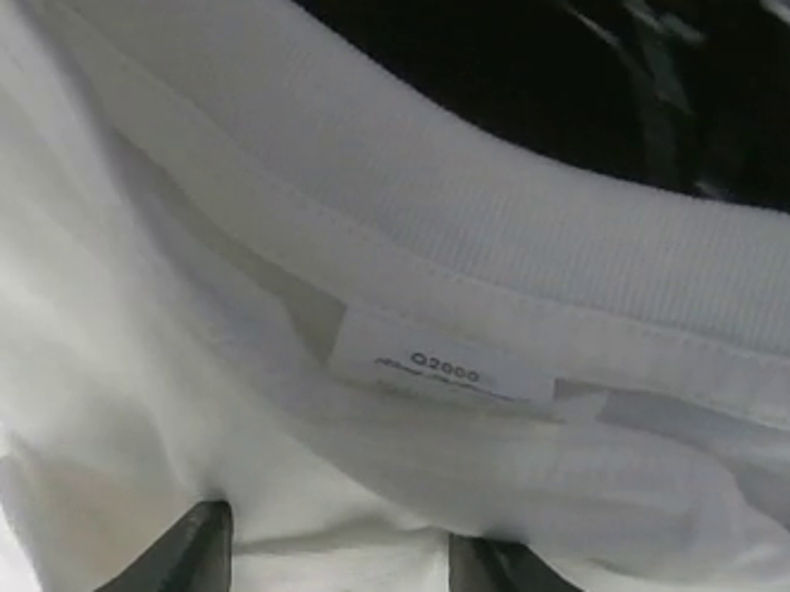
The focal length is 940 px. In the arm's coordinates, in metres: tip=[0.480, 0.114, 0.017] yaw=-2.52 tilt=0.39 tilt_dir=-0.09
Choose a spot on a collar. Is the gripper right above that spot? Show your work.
Collar: pixel (578, 280)
Where the gripper would land: (337, 528)
Offset right in the picture ≈ 0.032 m
Offset up in the picture ≈ 0.048 m
Picture right, in the arm's axes = (cos(yaw), sin(yaw)) = (cos(-2.52), sin(-2.52)) = (-0.813, -0.582)
Picture up, in the arm's axes = (-sin(yaw), cos(yaw)) = (0.582, -0.813)
Move = offset right × picture right + offset up × picture up = 0.032 × (-0.813, -0.582) + 0.048 × (0.582, -0.813) = (0.002, -0.058) m
Target = tip + move = (0.480, 0.114) + (0.002, -0.058) = (0.482, 0.056) m
Length of the move = √(0.002² + (-0.058)²) = 0.058 m
Lined up (within 0.02 m)? 0.058 ≥ 0.02, so no
